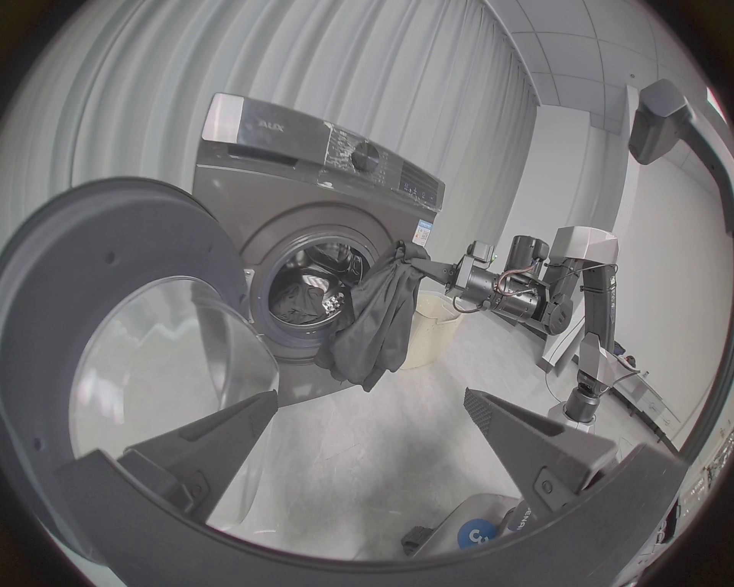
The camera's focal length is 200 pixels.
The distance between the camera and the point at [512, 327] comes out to 2.16 m.
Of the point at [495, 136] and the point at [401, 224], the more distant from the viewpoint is the point at [495, 136].
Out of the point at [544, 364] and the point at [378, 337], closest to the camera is the point at [378, 337].
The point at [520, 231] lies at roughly 1.97 m from the camera.
